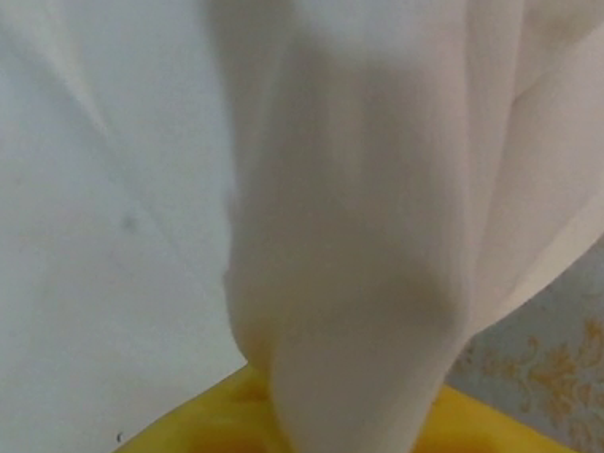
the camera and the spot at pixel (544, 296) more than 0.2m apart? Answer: yes
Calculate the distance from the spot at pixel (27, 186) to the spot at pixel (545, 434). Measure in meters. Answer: 0.222m
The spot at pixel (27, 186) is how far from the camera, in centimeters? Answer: 14.3cm
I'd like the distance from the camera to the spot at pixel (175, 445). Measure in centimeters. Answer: 7.2cm
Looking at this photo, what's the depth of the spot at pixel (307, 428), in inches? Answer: 2.9in
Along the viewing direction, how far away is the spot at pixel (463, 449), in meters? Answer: 0.072m
